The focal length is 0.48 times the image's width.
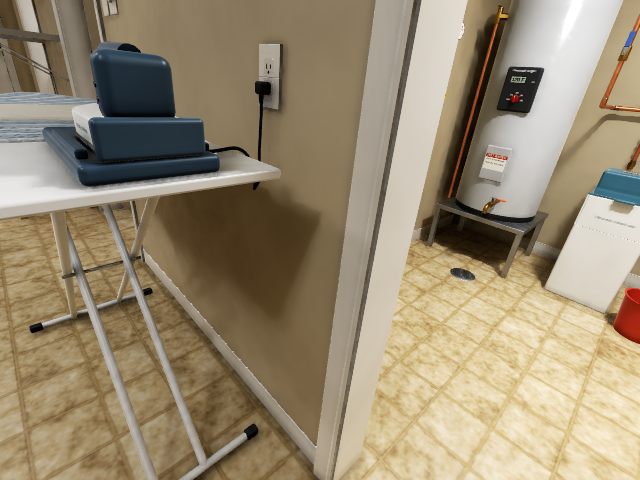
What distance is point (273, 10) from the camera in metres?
0.60

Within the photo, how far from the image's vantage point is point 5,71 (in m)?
3.38

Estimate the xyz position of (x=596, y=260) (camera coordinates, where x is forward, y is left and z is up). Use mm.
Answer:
(1713, -1481, -110)

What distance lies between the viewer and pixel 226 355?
1.24 metres

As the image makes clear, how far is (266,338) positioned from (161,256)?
0.89 metres

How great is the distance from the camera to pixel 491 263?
218.4 centimetres

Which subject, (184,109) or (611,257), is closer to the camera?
(184,109)

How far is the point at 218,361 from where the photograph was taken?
123.9cm

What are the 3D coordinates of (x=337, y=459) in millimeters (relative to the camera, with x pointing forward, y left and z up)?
(834, -46, -572)

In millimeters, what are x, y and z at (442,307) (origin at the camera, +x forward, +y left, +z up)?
(1682, -644, -355)

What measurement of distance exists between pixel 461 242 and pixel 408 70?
2250 millimetres

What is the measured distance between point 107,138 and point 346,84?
1.168ft

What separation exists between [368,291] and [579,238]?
175.0cm

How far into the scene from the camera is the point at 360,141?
1.667ft

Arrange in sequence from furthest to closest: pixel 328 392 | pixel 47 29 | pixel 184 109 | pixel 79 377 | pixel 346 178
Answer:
pixel 47 29 > pixel 79 377 > pixel 184 109 > pixel 328 392 > pixel 346 178

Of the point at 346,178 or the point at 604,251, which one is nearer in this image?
the point at 346,178

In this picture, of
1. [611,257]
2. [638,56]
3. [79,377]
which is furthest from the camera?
[638,56]

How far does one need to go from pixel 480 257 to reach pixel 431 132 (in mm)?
1974

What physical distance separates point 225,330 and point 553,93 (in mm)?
1972

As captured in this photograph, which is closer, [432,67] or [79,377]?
[432,67]

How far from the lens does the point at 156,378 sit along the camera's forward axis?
114.8cm

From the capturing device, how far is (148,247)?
66.97 inches

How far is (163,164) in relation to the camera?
38.3 cm
